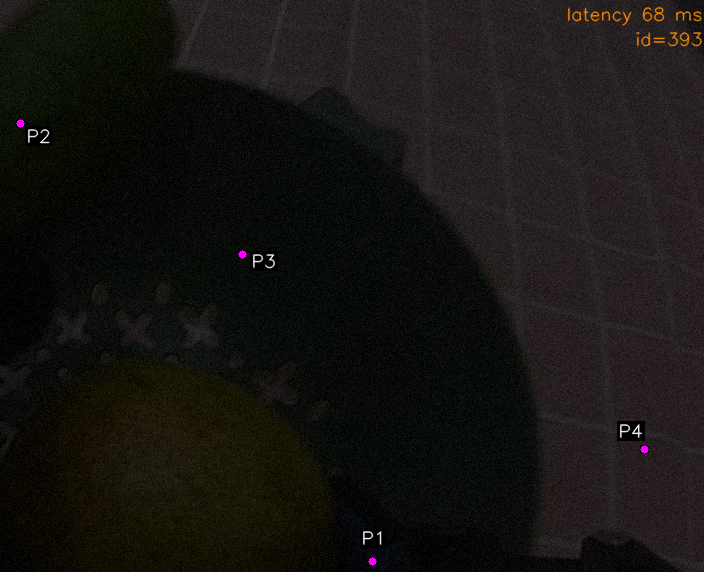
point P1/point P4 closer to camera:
Point P1
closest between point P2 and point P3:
Point P2
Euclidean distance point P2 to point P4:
24.4 cm
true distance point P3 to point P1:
13.0 cm
